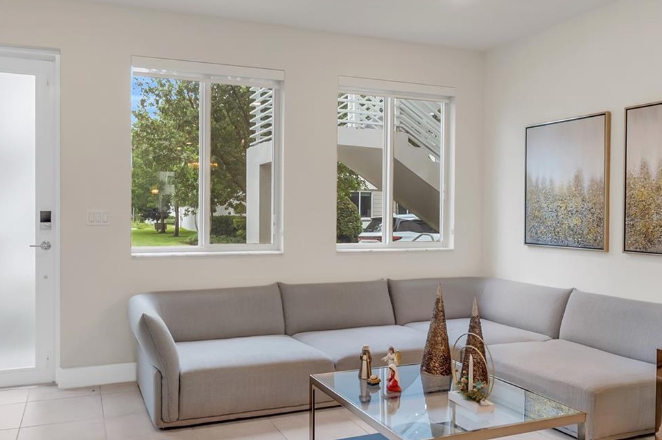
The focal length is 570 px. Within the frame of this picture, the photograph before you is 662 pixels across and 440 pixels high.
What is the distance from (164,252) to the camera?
424 cm

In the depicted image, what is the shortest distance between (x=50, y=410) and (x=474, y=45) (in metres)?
4.39

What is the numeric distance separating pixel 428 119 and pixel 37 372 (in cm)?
385

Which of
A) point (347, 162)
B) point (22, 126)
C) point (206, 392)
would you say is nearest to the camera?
point (206, 392)

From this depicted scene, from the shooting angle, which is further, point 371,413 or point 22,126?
point 22,126

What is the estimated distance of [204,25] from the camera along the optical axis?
4.23 m

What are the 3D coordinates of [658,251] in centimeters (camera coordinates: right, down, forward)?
(209, 20, 380)

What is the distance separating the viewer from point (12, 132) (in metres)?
3.87

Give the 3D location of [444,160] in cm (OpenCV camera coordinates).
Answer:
(103, -56, 534)

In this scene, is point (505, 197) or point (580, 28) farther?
point (505, 197)

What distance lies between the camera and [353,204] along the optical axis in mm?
4949

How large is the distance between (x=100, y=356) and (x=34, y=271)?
0.77 metres

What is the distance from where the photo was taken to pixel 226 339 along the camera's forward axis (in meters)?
3.98

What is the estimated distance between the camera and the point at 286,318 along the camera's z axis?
4.28 m

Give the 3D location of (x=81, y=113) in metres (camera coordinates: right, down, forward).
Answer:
(-1.76, -0.75, 3.88)

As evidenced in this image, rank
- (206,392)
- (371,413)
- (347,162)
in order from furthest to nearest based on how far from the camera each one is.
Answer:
(347,162) → (206,392) → (371,413)

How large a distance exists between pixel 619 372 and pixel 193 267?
286 cm

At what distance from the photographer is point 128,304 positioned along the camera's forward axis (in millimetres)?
3983

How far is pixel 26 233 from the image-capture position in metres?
3.92

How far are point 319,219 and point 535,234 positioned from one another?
1770 millimetres

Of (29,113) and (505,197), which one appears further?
(505,197)

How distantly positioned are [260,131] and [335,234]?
105 centimetres

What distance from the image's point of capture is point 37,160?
3.93m
